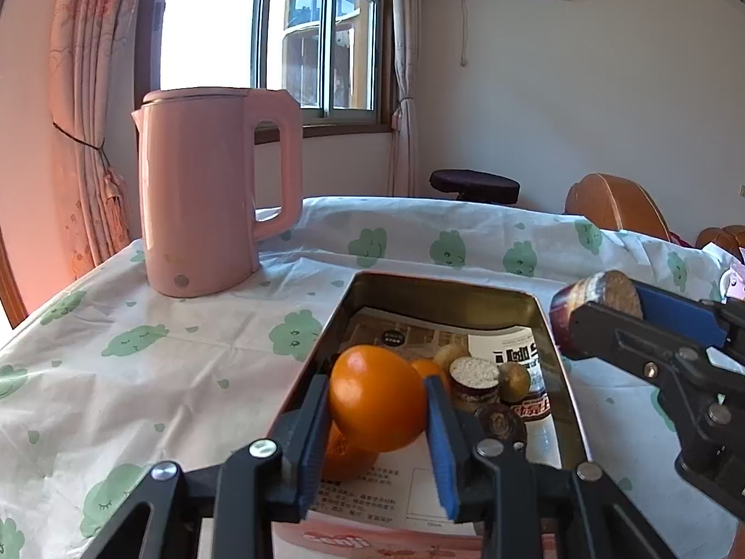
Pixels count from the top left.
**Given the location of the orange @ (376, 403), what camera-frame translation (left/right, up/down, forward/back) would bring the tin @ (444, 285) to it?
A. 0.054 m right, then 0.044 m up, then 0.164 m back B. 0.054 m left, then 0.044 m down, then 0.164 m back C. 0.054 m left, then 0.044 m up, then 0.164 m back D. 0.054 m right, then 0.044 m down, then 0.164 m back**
B

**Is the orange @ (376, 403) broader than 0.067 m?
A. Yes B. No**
B

